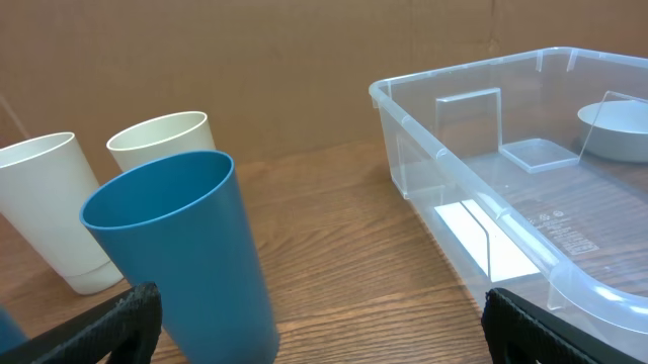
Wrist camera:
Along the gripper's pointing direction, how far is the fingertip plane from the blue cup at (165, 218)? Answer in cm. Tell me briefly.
Around 6.7 cm forward.
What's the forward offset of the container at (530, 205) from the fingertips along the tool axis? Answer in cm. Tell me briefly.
25.2 cm along the approach axis.
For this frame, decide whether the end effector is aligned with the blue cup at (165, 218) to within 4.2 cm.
no
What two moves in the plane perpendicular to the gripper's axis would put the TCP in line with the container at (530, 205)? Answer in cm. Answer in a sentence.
Go 23.2 cm right and 11.4 cm down.
